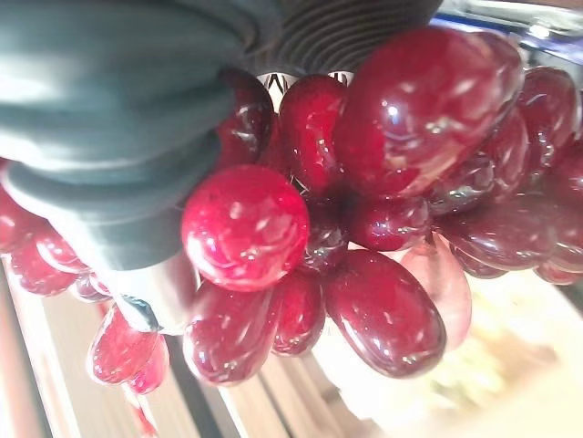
<question>What's the depth to pixel column 400, row 329?</question>
<answer>About 0.074 m.</answer>
<question>Estimate the distance from the camera to pixel column 168, row 316.</question>
<answer>About 0.076 m.</answer>
<question>What is the distance between the camera and pixel column 424, row 313?</question>
<answer>About 0.076 m.</answer>
<question>Tell me how far into the scene pixel column 281, row 209 sits, measured from the camera.</question>
<answer>About 0.062 m.</answer>
<question>How far do you reckon pixel column 281, row 209 is from pixel column 400, row 329?</question>
<answer>About 0.045 m.</answer>
<question>Could you work out the distance between pixel column 502, row 127 and pixel column 453, row 98?</question>
<answer>About 0.028 m.</answer>
